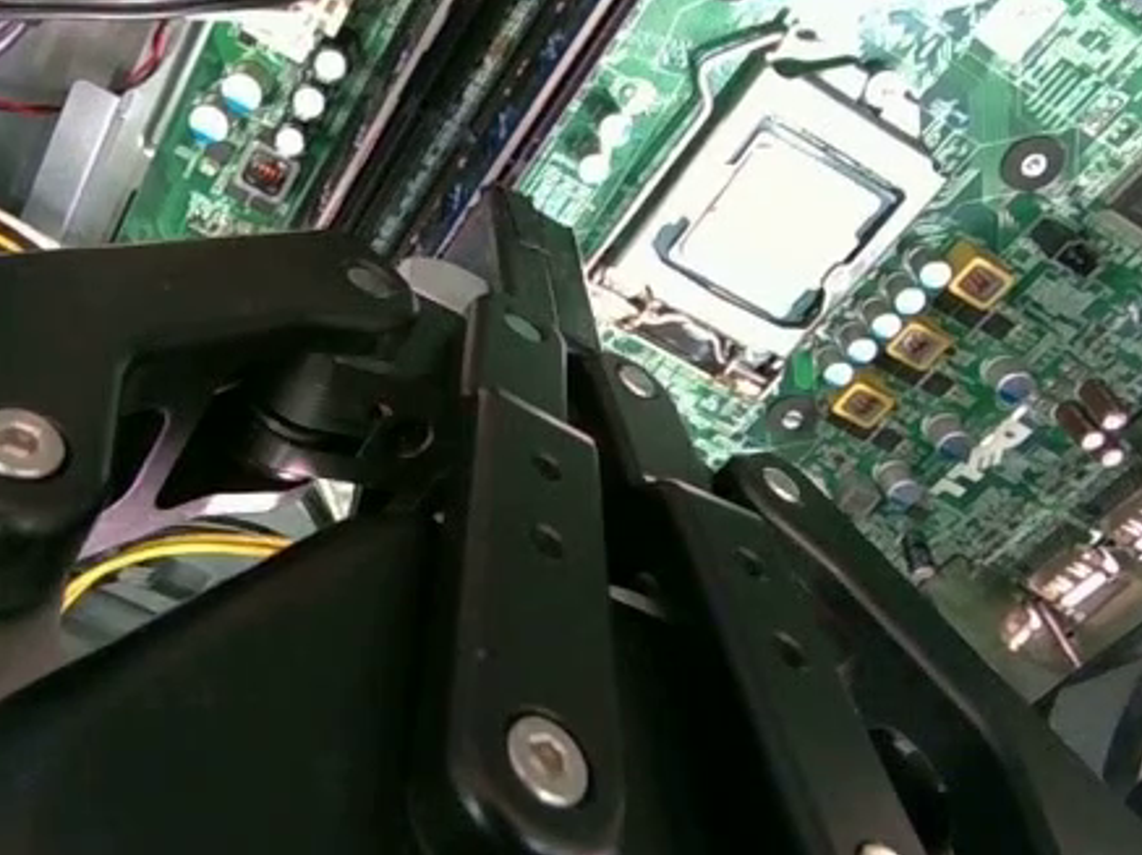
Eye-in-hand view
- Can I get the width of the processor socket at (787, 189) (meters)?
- About 0.048 meters.
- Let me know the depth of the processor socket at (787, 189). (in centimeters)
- It's roughly 20.9 centimeters from the lens.
